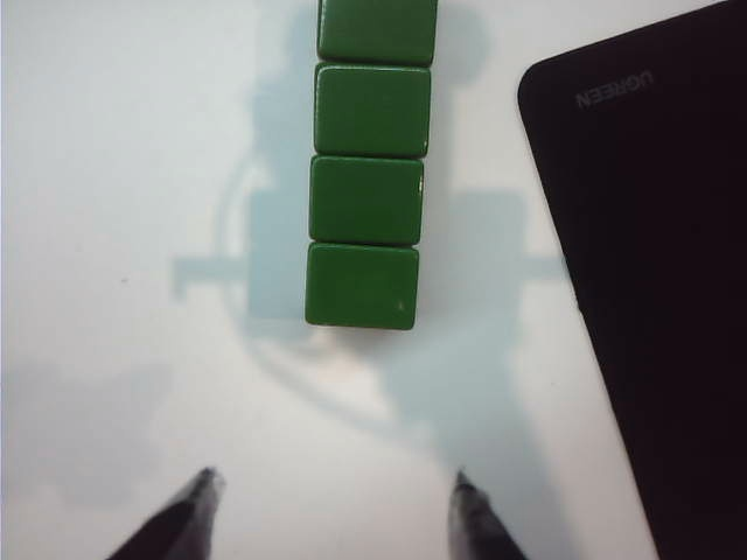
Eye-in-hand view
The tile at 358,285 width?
That'd be about 4.2 cm.
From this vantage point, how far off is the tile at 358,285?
It's roughly 20.6 cm from the lens.
